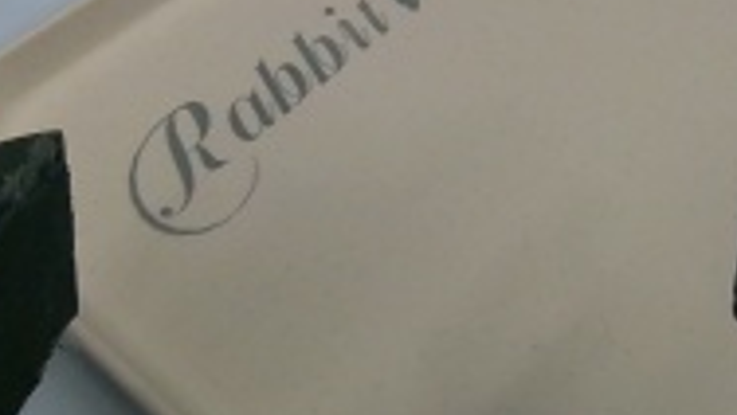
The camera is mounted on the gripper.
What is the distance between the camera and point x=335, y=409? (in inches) roughly 6.6 in
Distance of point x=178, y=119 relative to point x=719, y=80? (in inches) roughly 5.5 in
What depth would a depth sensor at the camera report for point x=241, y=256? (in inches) roughly 7.3 in
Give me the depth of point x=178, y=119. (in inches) roughly 8.1 in
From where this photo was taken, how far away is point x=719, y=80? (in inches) roughly 8.8 in
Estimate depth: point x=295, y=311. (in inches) roughly 7.0 in
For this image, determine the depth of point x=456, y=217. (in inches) roughly 7.7 in
